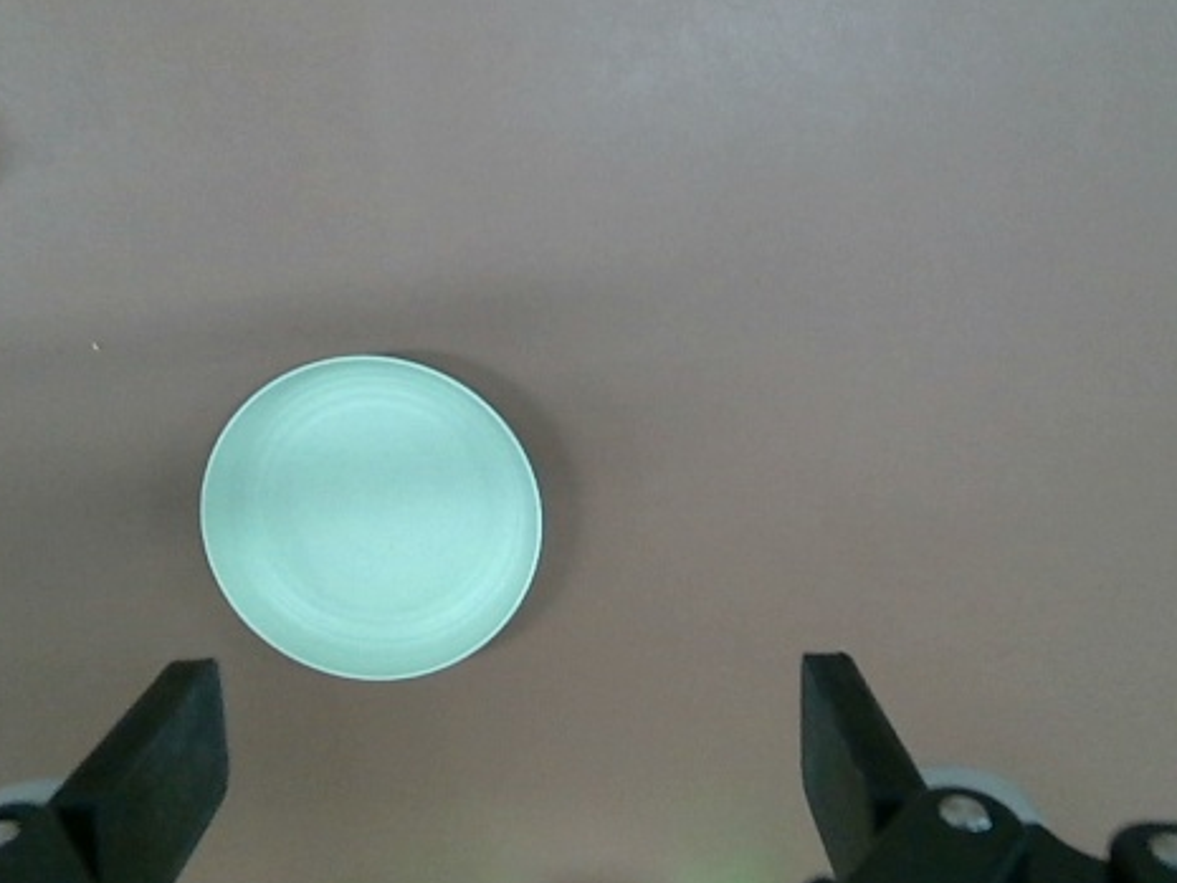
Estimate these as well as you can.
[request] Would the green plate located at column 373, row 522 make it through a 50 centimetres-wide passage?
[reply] yes
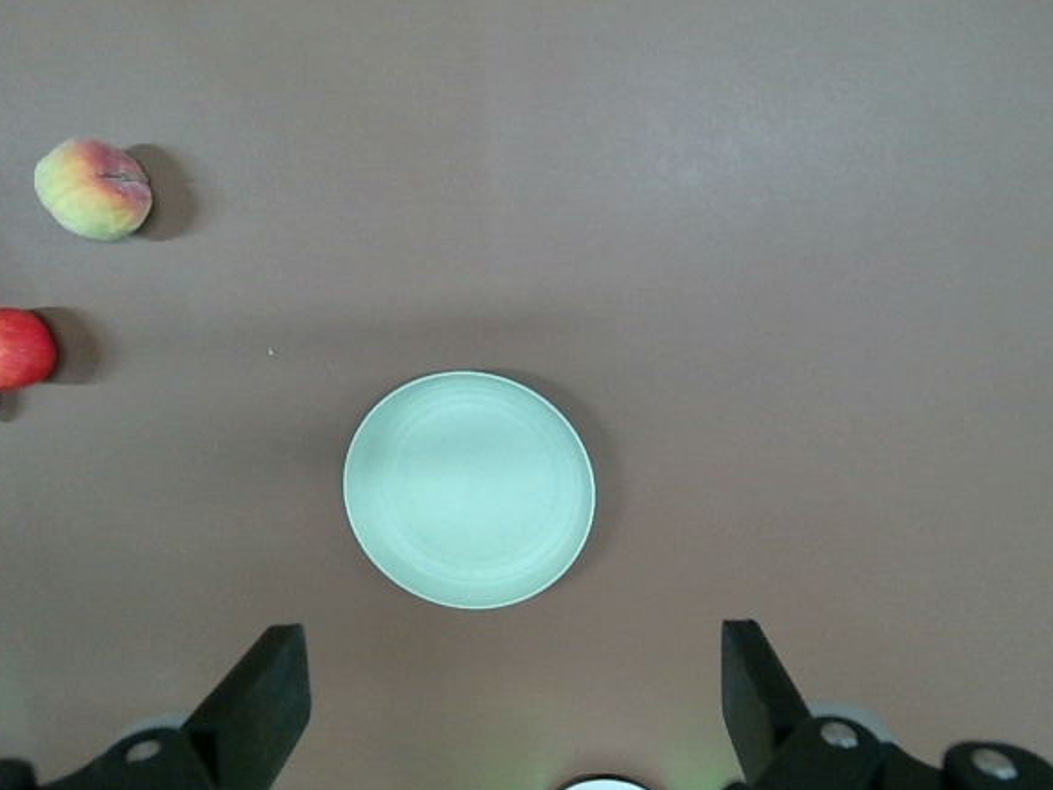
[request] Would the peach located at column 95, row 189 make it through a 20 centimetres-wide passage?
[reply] yes
